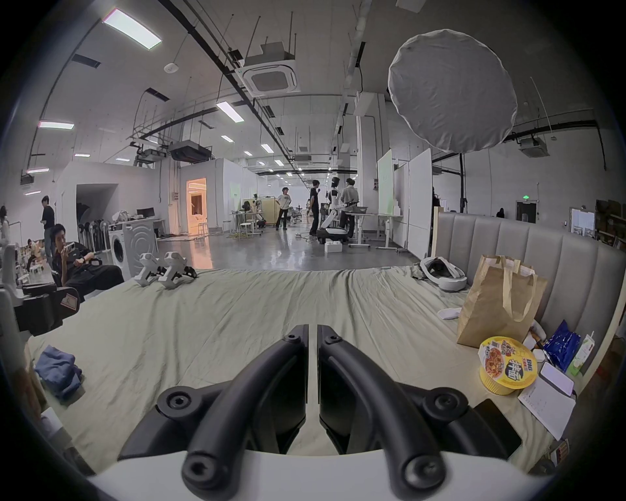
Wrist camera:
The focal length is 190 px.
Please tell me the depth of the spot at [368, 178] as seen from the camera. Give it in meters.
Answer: Roughly 5.560 meters.
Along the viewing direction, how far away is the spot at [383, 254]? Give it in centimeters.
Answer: Roughly 343.7 centimeters.
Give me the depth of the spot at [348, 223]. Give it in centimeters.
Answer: Roughly 454.1 centimeters.
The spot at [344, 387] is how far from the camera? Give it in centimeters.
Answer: Roughly 6.2 centimeters.
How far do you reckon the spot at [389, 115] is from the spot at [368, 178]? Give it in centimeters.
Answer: Roughly 295.4 centimeters.
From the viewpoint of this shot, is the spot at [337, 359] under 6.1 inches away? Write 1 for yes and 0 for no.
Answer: 1
